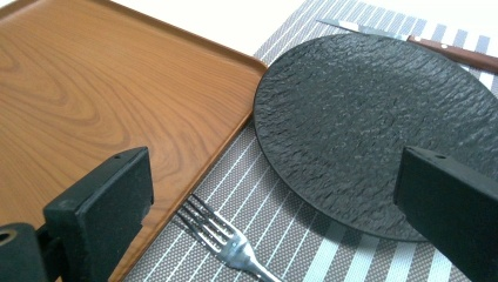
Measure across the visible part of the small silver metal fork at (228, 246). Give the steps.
Physical size ≈ 2.3 cm
Edge pixels: (219, 258), (241, 232)
Apparent size = √((241 - 219)² + (258 - 232)²) = 34 px
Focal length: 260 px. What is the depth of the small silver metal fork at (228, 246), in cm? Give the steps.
Depth = focal length × physical size / apparent size = 260 × 2.3 / 34 = 17.6 cm
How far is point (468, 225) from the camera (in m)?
0.07
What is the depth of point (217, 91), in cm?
26.0
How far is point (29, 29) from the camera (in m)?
0.33
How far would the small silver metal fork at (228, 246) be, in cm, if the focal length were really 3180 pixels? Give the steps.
Depth = focal length × physical size / apparent size = 3180 × 2.3 / 34 = 215.1 cm
